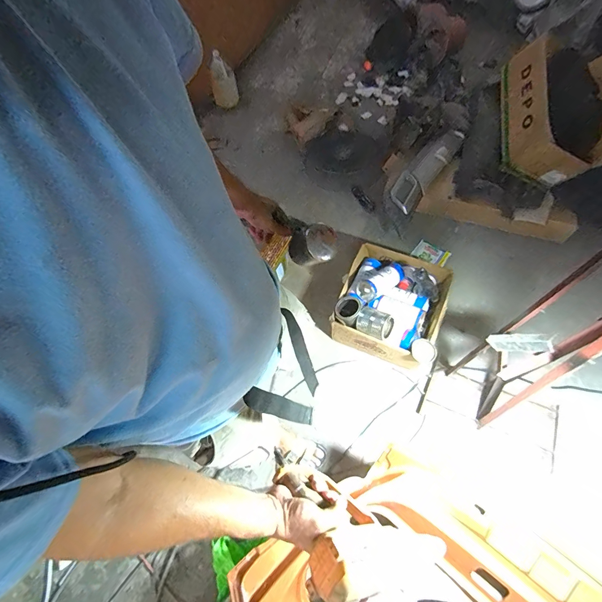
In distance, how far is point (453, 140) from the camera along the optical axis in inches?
64.17

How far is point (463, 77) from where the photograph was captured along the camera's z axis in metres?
1.77

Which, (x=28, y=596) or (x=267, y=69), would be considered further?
(x=267, y=69)

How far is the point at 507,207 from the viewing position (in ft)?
4.79

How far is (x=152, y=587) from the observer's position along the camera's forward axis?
1079 mm

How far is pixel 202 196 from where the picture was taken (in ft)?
0.90

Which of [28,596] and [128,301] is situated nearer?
[128,301]

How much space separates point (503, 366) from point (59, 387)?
40.13 inches

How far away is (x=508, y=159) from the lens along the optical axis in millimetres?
1454

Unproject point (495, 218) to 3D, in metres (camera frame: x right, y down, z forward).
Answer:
(0.863, -0.368, 1.485)

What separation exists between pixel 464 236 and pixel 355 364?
834 mm

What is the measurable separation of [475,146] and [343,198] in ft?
2.20

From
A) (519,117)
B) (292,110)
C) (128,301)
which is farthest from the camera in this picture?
(292,110)

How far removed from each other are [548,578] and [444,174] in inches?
58.95

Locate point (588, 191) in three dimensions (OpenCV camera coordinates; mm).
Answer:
(1186, -450, 1376)

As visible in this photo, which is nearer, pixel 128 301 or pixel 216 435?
pixel 128 301

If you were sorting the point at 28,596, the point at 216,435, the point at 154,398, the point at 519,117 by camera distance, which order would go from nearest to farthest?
the point at 154,398 → the point at 216,435 → the point at 28,596 → the point at 519,117

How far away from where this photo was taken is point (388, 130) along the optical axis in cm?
181.5

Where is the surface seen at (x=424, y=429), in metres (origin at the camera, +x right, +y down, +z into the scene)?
(0.453, 0.473, 1.229)

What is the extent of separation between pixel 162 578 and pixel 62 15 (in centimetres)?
143.2

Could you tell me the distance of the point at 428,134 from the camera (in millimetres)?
1697

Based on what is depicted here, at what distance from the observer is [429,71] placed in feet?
6.44

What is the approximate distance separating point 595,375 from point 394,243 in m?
0.97
